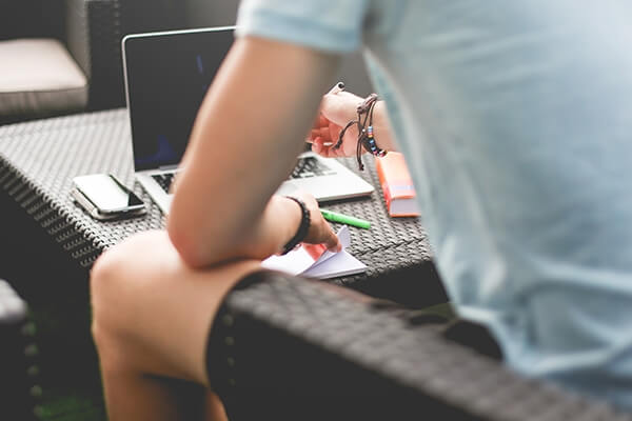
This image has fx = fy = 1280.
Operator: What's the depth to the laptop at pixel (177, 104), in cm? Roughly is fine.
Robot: 172 cm
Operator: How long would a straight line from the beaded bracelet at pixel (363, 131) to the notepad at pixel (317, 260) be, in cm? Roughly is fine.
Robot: 19 cm
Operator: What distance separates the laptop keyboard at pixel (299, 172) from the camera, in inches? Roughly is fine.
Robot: 67 in
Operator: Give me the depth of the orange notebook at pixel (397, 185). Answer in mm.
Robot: 1599 mm
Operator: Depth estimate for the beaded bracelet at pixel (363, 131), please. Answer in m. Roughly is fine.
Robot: 1.53 m
